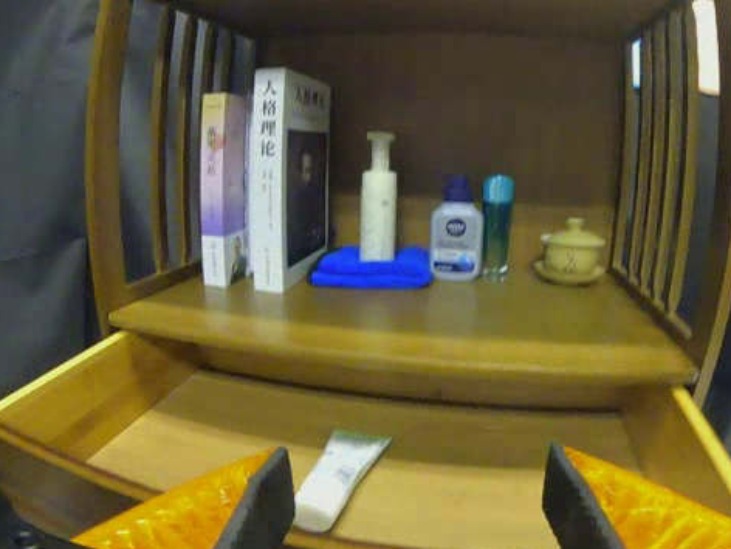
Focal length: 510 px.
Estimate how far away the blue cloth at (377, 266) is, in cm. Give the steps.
Actual size ≈ 12.5 cm
Endpoints: (316, 266), (428, 266)
Size in the image = 428 − 316 = 112 px
Distance = focal length × actual size / size in the image = 510 × 12.5 / 112 = 56.9 cm
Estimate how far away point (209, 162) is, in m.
0.50
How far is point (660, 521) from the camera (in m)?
0.09
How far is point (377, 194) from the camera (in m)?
0.60
